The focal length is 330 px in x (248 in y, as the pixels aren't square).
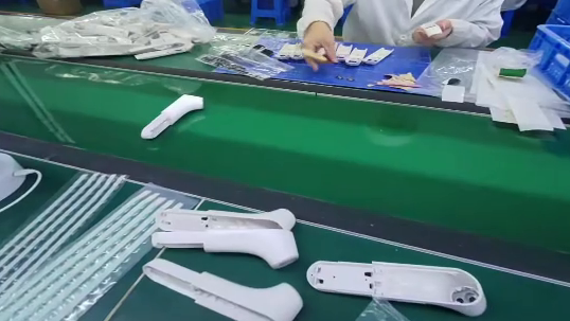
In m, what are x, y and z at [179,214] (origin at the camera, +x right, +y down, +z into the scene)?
(-0.114, 0.072, 0.380)

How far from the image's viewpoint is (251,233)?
35.1 cm

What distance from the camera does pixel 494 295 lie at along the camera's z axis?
335 millimetres

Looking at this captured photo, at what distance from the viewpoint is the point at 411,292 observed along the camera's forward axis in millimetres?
322

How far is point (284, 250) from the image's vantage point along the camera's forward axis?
1.124ft

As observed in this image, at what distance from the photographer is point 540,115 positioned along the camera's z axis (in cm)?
52.2

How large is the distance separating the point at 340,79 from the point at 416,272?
0.50m

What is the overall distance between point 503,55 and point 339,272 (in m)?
0.69

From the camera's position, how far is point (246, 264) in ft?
1.16

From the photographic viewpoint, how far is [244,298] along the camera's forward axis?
307 millimetres

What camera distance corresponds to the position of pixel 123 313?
0.33 meters

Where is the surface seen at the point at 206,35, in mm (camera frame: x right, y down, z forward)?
(-222, -466, 851)

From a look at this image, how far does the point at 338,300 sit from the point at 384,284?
44 millimetres

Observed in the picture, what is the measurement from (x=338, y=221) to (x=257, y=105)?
331 mm

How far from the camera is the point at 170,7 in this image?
2.378 ft

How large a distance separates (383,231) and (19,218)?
410mm

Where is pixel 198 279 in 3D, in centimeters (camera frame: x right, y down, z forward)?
(-7.4, 13.0, 31.9)
